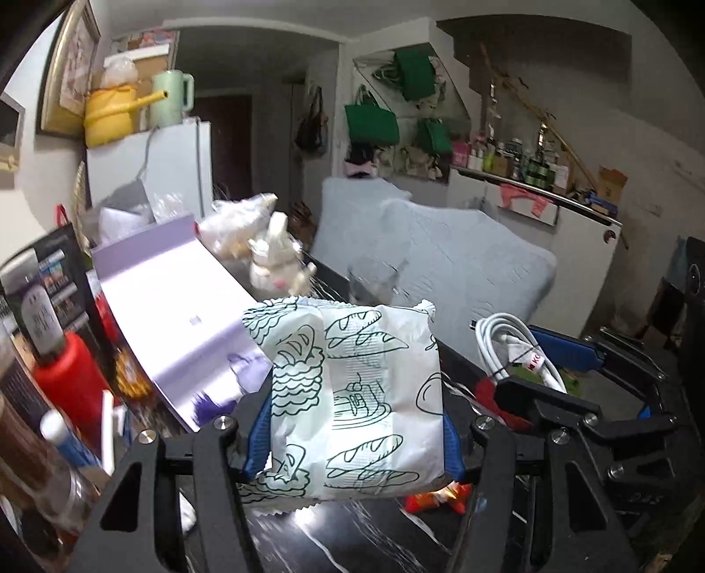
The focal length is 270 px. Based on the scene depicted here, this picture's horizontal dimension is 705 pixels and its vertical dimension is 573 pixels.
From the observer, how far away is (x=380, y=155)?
2.011 metres

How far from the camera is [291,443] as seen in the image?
0.253 ft

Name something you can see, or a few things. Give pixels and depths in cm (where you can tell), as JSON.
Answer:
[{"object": "dark marbled table", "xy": [353, 539]}, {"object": "white bread packet", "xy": [353, 398], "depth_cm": 8.7}, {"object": "cable", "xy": [516, 349]}]

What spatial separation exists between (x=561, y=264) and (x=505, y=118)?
1.149 m

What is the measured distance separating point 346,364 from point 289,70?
3247 mm

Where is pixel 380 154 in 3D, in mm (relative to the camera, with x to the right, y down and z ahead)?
(223, -1066, 2007)

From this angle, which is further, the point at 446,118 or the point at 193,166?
the point at 446,118

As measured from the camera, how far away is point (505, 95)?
1.405m

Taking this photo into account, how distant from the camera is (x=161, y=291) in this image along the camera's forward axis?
36.6cm

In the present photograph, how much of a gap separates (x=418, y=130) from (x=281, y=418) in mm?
2689

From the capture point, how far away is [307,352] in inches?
3.68

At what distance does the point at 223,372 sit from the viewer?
0.373 meters

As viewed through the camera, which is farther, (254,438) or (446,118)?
(446,118)

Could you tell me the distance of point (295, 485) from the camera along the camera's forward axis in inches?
2.63

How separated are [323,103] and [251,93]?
76.47 inches

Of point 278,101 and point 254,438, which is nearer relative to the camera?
point 254,438

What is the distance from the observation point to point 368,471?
0.226ft

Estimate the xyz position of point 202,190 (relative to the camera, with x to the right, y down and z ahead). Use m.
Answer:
(-0.587, -0.385, 0.903)
